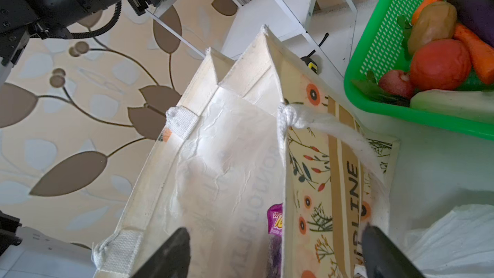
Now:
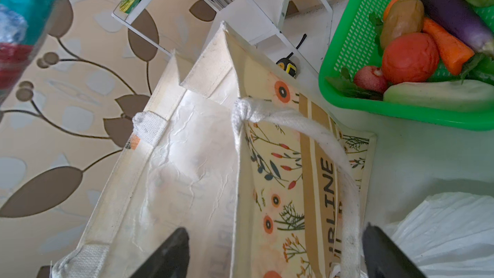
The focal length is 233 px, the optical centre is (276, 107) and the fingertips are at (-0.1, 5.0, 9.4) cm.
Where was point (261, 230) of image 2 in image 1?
[297, 230]
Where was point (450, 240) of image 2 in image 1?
[478, 252]
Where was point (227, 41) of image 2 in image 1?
[267, 45]
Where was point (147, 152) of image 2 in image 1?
[177, 145]
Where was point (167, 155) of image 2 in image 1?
[196, 149]
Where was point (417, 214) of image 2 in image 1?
[443, 224]
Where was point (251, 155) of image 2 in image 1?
[289, 158]
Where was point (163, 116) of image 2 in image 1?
[195, 111]
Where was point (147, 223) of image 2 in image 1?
[176, 213]
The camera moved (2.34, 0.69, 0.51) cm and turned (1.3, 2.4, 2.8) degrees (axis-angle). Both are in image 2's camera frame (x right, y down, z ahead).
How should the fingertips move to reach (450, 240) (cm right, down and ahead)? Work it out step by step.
In image 1: (478, 252)
Lens distortion: small, but non-square pixels can throw off triangulation
Estimated depth ≈ 23.1 cm
Right of the camera ≈ 17.2 cm
Down from the camera ≈ 12.4 cm
Offset = (right, down, depth) - fingertips = (17.2, 12.4, 23.1) - (-0.1, 5.0, 9.4) = (17.3, 7.4, 13.7) cm
Is that point where the fingertips would close? no
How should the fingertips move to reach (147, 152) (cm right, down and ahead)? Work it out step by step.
In image 1: (177, 145)
Lens distortion: small
With the camera's turn undone = (177, 145) rotated by (-1.3, -2.4, -2.8) degrees = (167, 156)
Disparity in x = 167 - 147 = 20 px
Pixels from centre = 167 - 276 = -109 px
Depth = (focal length × move right - pixels from centre × move ahead) / disparity = (233 × 2.34 - (-109) × 0.51) / 20 = (545.22 - (-55.59)) / 20 = 600.81 / 20 = 30.0 cm
Right of the camera ≈ -16.7 cm
Down from the camera ≈ 5.5 cm
Offset = (right, down, depth) - fingertips = (-16.7, 5.5, 30.0) - (-0.1, 5.0, 9.4) = (-16.6, 0.5, 20.6) cm
Is that point where the fingertips would close? no
